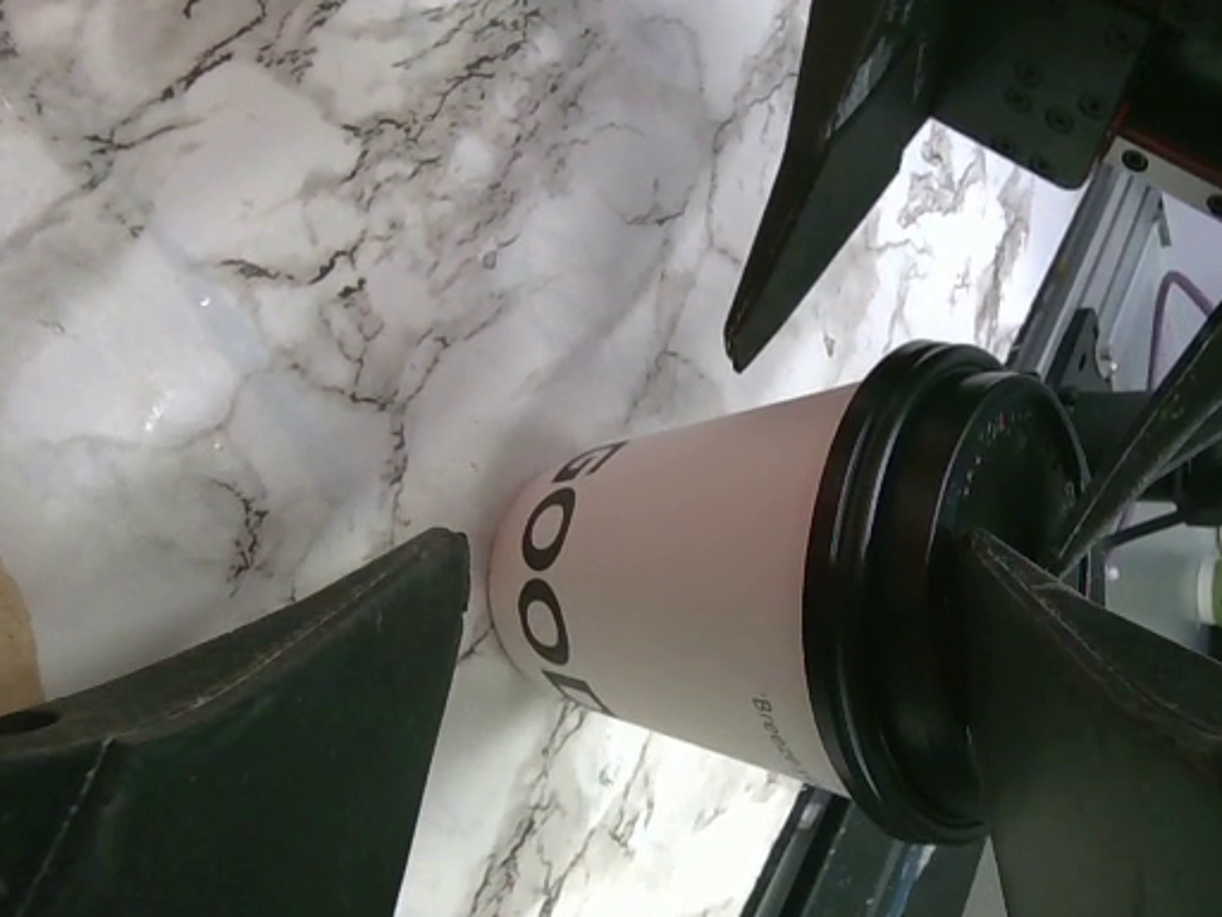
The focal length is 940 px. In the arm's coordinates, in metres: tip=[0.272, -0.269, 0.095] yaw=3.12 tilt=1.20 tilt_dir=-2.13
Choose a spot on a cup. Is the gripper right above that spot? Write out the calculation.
Cup: pixel (724, 586)
Going straight down, the gripper lands at: (393, 533)
Error right in the picture ≈ 0.011 m
Error up in the picture ≈ -0.008 m
Picture right, in the arm's axes = (cos(yaw), sin(yaw)) = (cos(3.12), sin(3.12)) = (-1.000, 0.022)
Picture up, in the arm's axes = (-sin(yaw), cos(yaw)) = (-0.022, -1.000)
Move = error right × picture right + error up × picture up = 0.011 × (-1.000, 0.022) + (-0.008) × (-0.022, -1.000) = (-0.011, 0.008) m
Target = tip + move = (0.272, -0.269) + (-0.011, 0.008) = (0.261, -0.261) m
Distance to move = √((-0.011)² + 0.008²) = 0.014 m
Lined up (within 0.02 m)? 0.014 < 0.02, so yes
